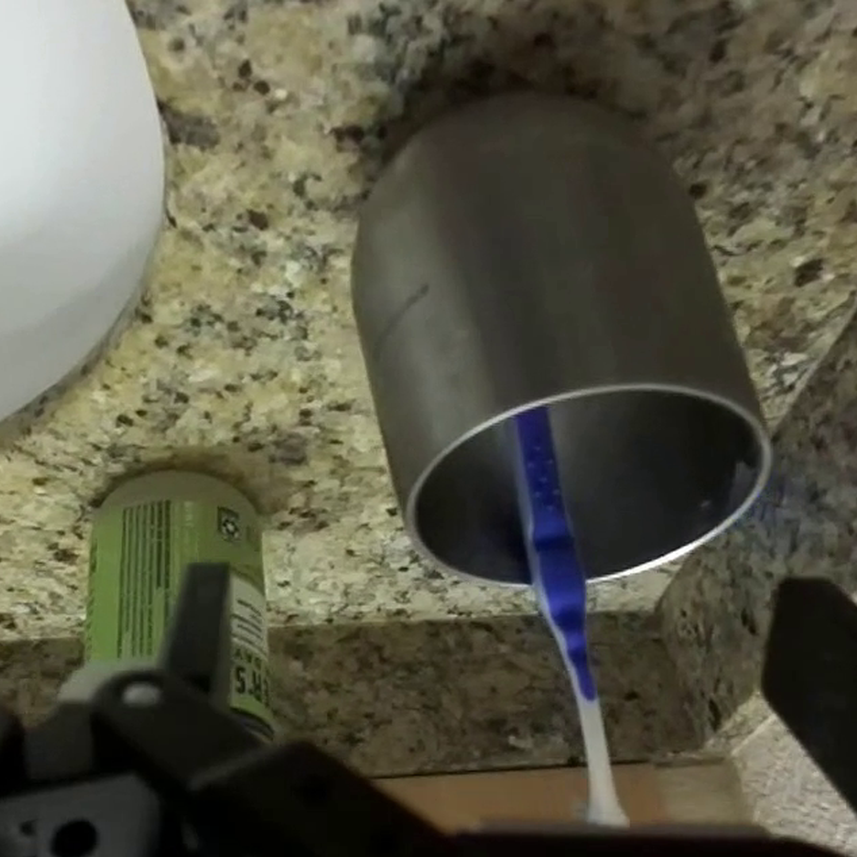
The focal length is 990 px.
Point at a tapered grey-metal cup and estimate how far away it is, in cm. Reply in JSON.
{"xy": [530, 257], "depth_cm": 22.7}
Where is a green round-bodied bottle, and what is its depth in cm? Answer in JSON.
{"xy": [138, 568], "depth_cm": 36.3}
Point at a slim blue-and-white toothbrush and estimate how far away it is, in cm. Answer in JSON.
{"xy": [556, 541], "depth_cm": 24.7}
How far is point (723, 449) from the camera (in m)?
0.242
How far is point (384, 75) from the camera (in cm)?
26.1
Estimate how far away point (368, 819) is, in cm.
8.8
